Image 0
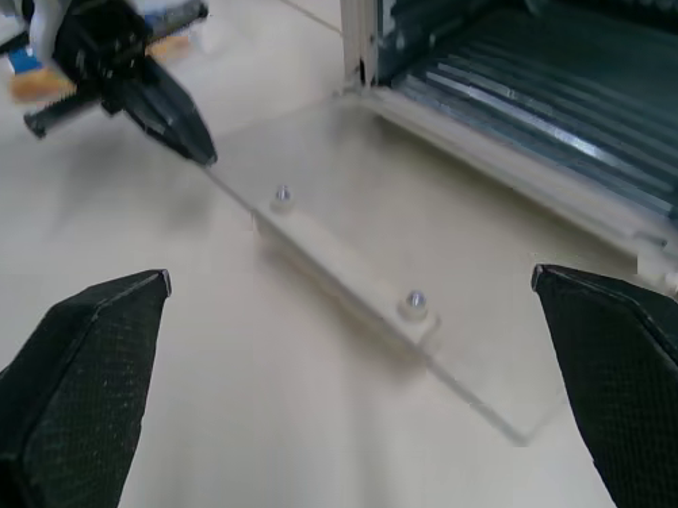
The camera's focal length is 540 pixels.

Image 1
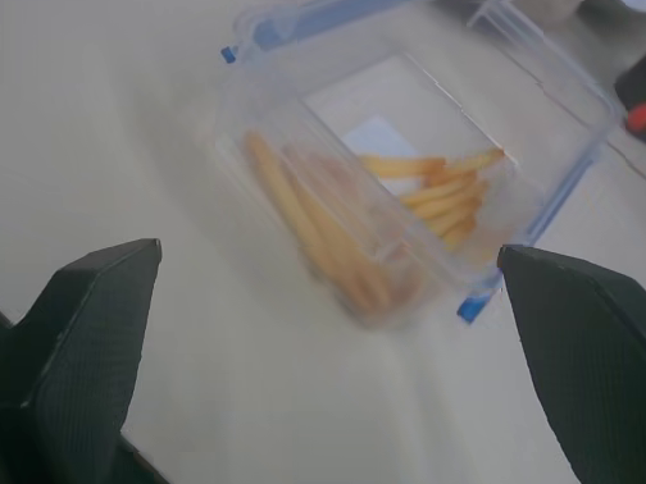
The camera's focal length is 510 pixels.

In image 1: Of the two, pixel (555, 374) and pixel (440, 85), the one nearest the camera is pixel (555, 374).
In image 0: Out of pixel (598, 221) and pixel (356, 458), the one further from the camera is pixel (598, 221).
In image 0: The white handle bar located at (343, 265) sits 273 millimetres from the camera.
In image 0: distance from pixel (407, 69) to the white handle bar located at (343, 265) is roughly 181 millimetres
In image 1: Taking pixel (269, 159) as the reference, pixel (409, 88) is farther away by 75 millimetres.
